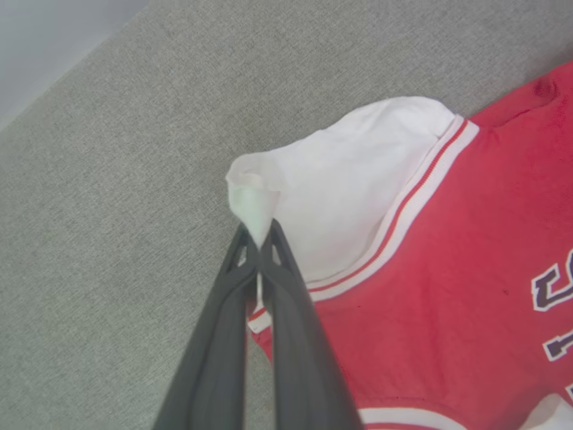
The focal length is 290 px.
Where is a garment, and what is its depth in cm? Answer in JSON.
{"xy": [480, 285], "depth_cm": 17.3}
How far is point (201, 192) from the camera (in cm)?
18.7
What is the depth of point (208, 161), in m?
0.19
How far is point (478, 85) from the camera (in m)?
0.18
